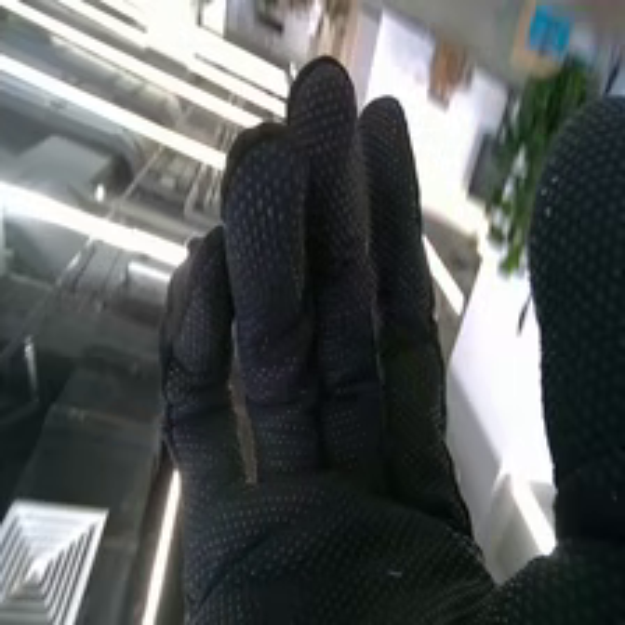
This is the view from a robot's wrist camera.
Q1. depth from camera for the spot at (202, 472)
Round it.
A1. The spot at (202, 472) sits about 10 centimetres away.

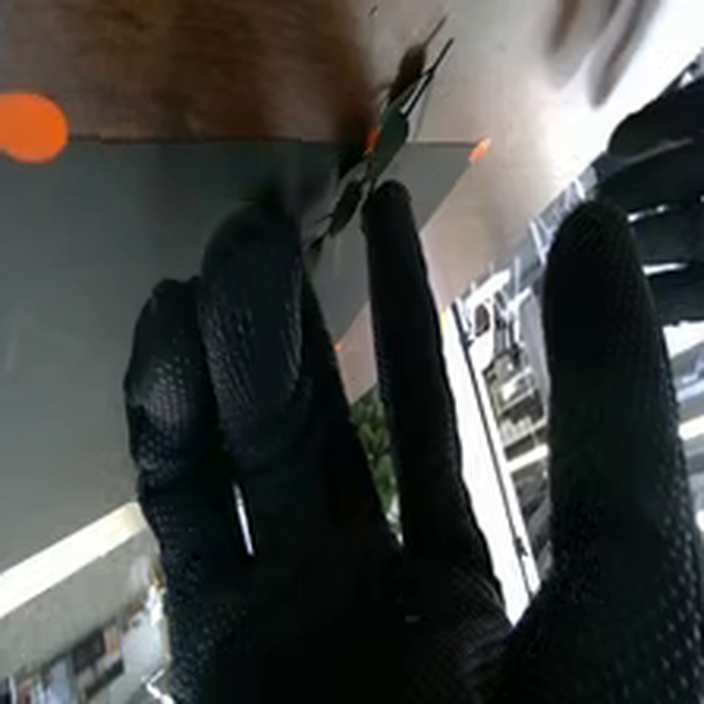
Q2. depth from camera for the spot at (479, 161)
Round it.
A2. The spot at (479, 161) sits about 21 centimetres away.

